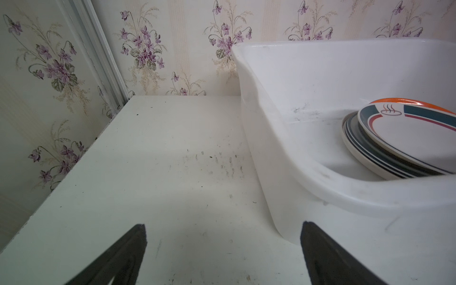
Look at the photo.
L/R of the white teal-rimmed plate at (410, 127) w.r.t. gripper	Right.
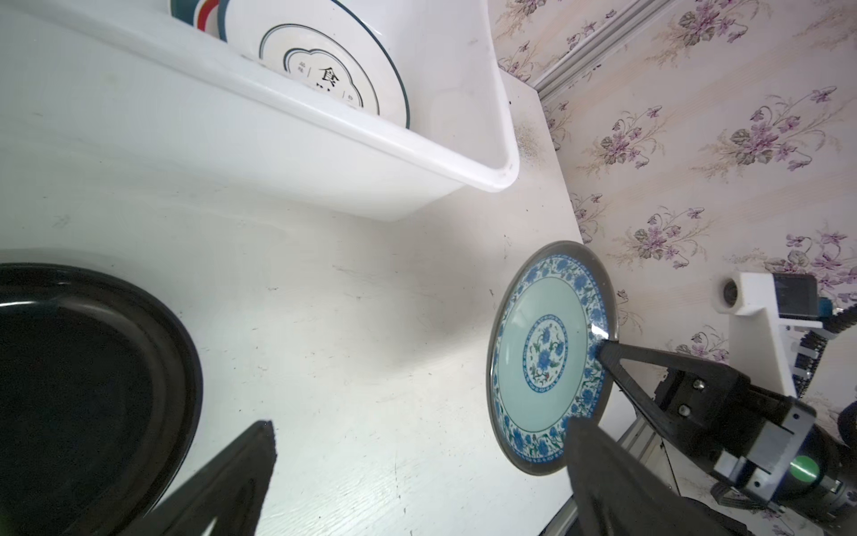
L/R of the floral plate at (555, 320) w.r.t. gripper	Right.
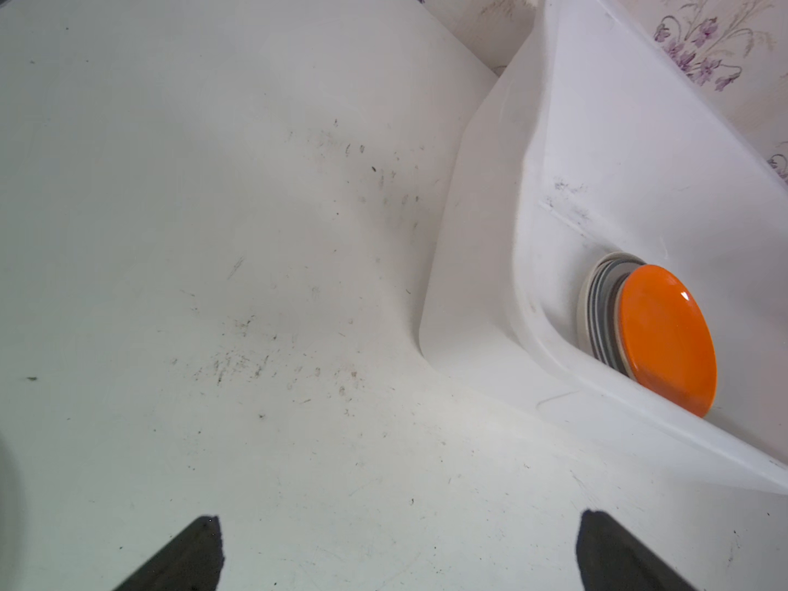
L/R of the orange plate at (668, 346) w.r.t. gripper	Right.
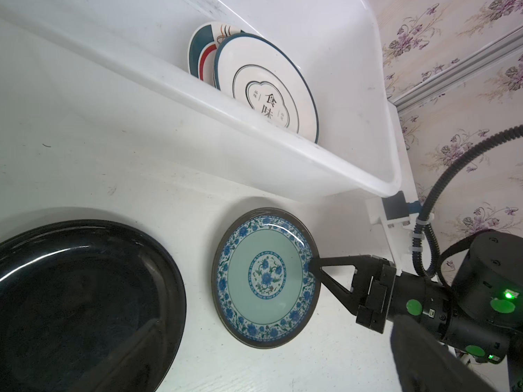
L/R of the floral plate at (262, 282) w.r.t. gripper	Left.
